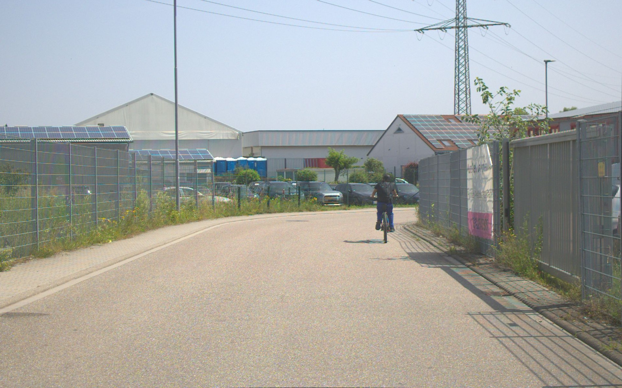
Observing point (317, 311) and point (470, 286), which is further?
point (470, 286)

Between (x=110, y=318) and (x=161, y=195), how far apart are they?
20.6 metres

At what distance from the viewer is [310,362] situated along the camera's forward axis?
29.5 feet

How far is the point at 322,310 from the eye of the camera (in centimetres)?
1241

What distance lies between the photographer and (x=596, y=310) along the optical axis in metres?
11.7

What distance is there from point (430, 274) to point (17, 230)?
21.6 feet

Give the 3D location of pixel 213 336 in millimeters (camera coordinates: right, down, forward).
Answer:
(-902, 1367, 10431)

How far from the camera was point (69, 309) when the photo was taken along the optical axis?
12305 millimetres

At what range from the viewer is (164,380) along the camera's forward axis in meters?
8.27

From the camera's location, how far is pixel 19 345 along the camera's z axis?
9681mm

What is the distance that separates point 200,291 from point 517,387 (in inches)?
278

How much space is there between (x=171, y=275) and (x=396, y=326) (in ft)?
19.7

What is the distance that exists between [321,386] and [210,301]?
5.29m

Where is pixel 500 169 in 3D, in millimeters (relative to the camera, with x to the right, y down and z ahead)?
(3392, -357, 19663)

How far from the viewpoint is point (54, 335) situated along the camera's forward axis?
10.3 meters

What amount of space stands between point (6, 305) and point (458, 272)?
785cm

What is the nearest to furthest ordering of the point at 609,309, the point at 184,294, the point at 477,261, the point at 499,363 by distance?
the point at 499,363 → the point at 609,309 → the point at 184,294 → the point at 477,261

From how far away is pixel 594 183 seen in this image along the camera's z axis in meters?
12.3

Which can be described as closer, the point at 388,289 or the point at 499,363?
the point at 499,363

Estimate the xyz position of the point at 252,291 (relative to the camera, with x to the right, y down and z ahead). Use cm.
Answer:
(-73, 131, 1447)

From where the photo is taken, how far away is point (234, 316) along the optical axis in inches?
467

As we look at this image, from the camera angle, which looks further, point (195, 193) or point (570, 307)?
point (195, 193)

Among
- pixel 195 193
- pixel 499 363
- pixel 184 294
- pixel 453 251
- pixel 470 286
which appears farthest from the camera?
pixel 195 193
